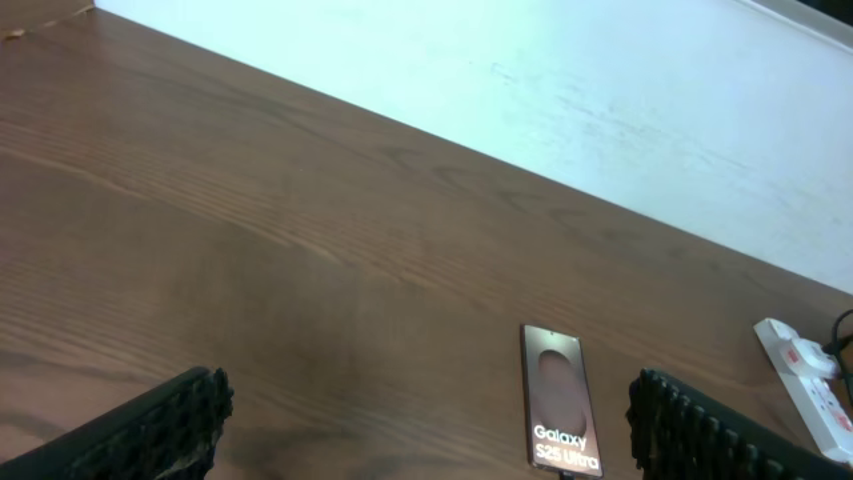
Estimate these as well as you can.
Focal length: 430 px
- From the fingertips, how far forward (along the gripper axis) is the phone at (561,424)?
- 0.245 meters.
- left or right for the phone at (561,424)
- Right.
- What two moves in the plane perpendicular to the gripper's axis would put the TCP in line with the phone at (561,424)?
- Right: 0.136 meters, down: 0.293 meters.
